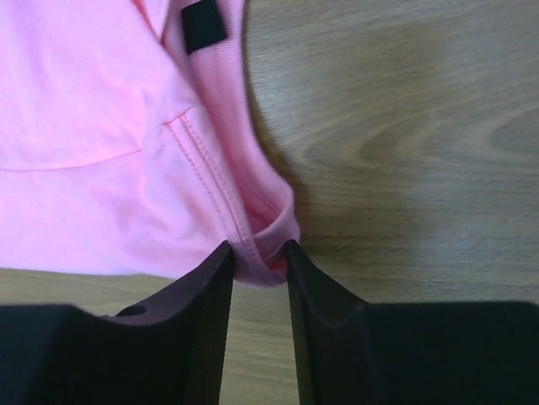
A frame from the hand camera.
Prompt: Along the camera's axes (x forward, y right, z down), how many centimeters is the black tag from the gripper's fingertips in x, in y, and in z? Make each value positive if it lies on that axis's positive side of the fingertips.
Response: (-1.7, -2.2, -9.2)

